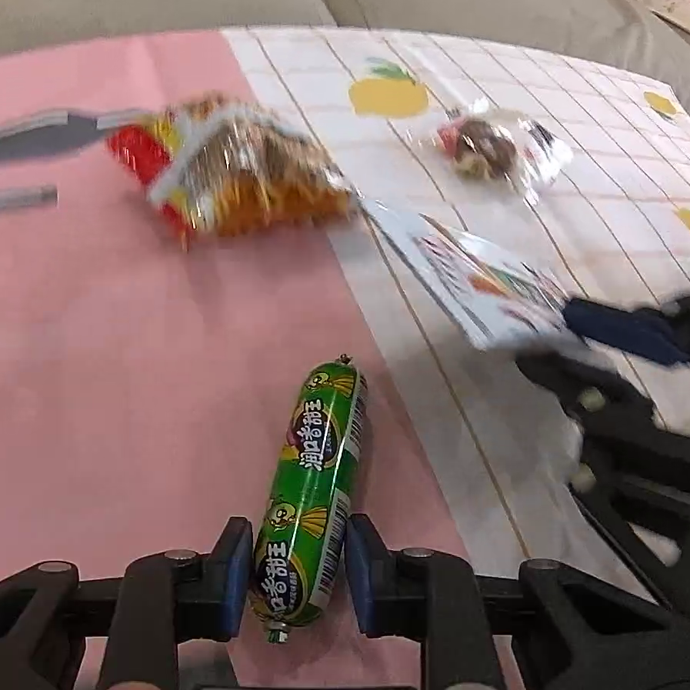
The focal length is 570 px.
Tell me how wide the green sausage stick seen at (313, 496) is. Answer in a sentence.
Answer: My estimate is 0.022 m.
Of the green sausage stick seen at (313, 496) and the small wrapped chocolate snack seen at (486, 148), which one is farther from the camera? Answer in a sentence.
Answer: It's the small wrapped chocolate snack.
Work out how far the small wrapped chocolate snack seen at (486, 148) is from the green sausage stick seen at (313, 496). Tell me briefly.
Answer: 0.222 m
